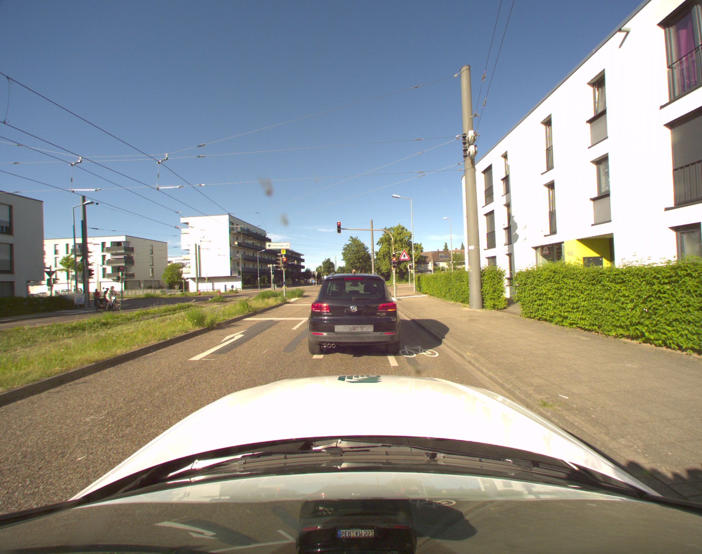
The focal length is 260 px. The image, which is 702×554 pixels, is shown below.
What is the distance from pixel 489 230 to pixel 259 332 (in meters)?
15.8

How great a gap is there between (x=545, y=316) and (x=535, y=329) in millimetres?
1460

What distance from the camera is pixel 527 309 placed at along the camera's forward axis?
8141 millimetres

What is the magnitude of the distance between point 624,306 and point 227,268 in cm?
6124

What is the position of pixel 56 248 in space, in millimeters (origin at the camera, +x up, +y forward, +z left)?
(6031, 60122, 68486)

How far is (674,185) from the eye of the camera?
7.34m

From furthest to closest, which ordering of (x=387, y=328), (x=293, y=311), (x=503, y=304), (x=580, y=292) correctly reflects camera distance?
(x=293, y=311) > (x=503, y=304) > (x=580, y=292) > (x=387, y=328)

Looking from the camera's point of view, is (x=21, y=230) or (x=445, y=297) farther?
(x=21, y=230)

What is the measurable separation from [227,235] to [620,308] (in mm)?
61872

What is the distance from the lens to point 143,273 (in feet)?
209

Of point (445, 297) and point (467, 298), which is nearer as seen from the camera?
point (467, 298)

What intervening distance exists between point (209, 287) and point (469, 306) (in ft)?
199

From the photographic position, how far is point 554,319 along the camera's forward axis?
707 cm

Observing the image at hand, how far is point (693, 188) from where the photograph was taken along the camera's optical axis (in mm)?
6880

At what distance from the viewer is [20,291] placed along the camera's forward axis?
20.4 meters

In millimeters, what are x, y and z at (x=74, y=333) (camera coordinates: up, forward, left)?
(-1900, 8734, 9374)

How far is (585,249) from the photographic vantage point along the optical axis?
1035 centimetres

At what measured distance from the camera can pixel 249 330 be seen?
785 cm

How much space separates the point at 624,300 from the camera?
16.9ft

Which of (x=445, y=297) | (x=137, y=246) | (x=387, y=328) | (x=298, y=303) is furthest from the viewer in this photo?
(x=137, y=246)

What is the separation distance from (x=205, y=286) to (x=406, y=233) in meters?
45.4

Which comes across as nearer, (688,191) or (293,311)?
(688,191)

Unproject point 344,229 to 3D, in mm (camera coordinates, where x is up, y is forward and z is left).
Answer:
(3428, 19777, 851)
